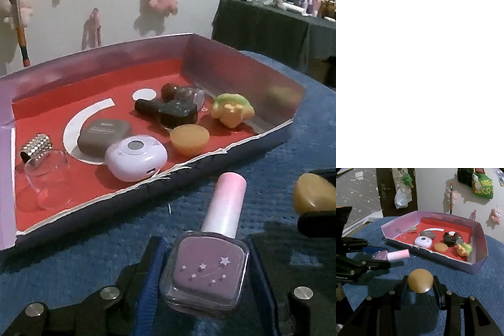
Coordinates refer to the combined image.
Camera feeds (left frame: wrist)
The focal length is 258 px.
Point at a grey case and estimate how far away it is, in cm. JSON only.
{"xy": [105, 135], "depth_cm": 23.3}
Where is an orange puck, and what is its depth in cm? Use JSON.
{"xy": [189, 139], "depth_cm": 24.1}
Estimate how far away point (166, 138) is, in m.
0.268
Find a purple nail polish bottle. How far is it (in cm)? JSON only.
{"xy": [207, 275], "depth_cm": 10.0}
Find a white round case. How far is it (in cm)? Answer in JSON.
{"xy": [136, 158], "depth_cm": 20.3}
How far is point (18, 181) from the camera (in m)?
0.203
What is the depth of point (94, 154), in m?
0.232
